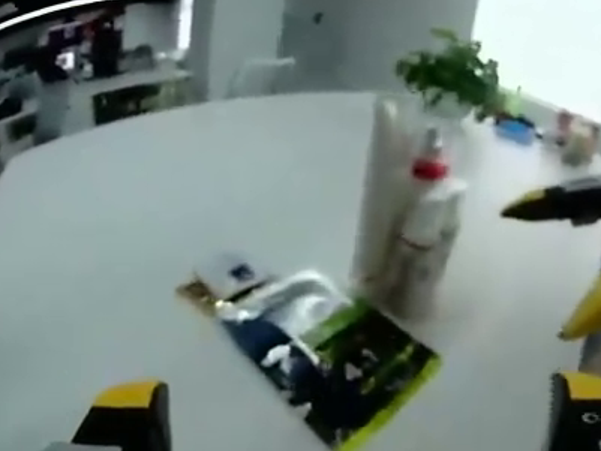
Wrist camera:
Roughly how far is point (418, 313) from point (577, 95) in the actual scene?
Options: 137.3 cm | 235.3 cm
235.3 cm
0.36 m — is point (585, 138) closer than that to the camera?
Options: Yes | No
No
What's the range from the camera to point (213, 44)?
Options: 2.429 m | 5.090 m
2.429 m
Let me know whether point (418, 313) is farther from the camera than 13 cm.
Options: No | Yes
Yes
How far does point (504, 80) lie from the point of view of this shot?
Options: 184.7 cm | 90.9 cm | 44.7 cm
184.7 cm
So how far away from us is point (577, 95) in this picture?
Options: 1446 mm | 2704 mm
1446 mm
